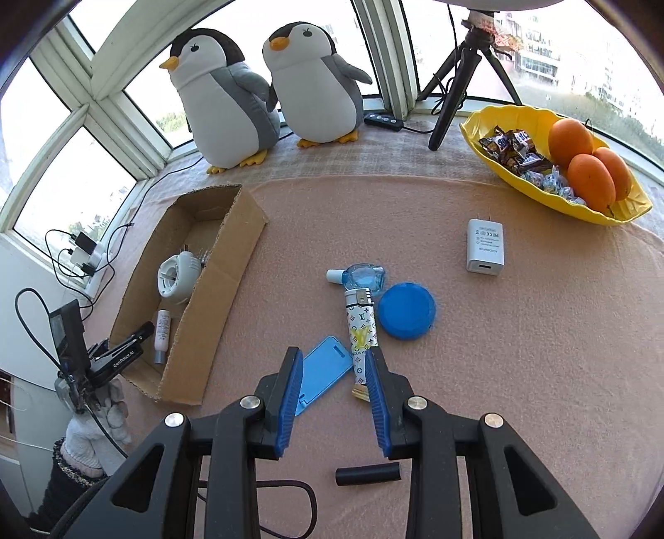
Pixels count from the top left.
* **the blue lid @ column 406, row 309 - width (mm):** 48
* **measured depth of the small blue bottle @ column 360, row 275 (mm):** 231
